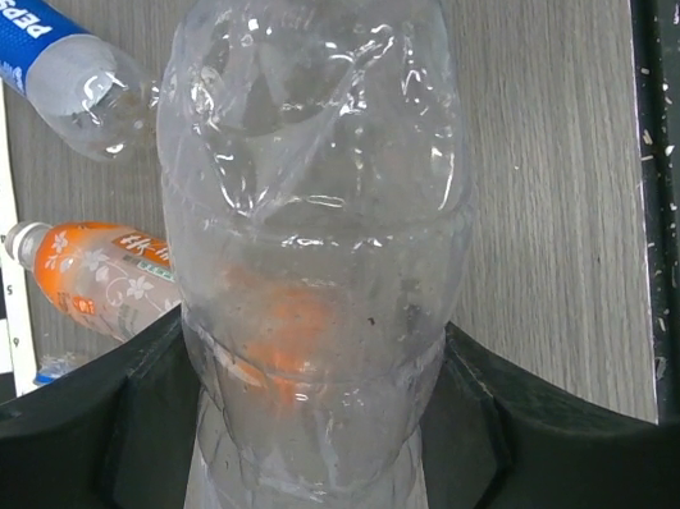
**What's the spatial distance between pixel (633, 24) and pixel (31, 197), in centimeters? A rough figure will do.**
about 38 centimeters

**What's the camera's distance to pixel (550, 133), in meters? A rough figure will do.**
about 0.29 meters

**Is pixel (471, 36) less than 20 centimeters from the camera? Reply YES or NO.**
NO

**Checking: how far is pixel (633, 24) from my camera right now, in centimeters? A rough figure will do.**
about 28 centimeters

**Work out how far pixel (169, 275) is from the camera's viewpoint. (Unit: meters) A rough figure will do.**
about 0.28 meters

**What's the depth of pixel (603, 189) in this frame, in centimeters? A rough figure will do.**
about 28 centimeters

